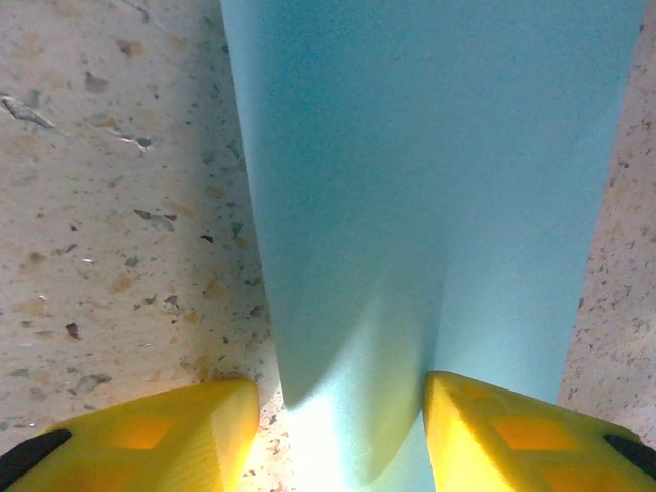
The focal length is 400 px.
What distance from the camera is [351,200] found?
78mm

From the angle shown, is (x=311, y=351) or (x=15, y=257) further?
(x=311, y=351)

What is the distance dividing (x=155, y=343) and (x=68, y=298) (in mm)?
18

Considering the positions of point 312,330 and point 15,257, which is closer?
point 15,257

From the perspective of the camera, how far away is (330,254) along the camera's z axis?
0.265 feet

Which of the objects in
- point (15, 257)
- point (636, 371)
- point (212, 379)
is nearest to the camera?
point (15, 257)

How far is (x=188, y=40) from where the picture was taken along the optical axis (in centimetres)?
6.1

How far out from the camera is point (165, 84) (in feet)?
0.20

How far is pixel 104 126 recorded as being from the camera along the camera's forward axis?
6.1 centimetres

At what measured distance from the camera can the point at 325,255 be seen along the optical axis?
80 mm

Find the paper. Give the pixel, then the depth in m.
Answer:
(432, 185), 0.082 m

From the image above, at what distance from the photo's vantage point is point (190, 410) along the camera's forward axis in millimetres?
71

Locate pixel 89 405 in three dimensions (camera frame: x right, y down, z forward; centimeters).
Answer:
(-4.7, 3.2, 7.8)

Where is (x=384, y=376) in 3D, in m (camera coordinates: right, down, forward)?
(0.014, 0.032, 0.096)

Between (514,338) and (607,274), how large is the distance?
3.5cm

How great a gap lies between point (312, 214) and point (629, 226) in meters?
0.09

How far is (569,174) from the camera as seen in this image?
9.5 centimetres

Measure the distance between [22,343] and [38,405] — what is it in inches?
0.55
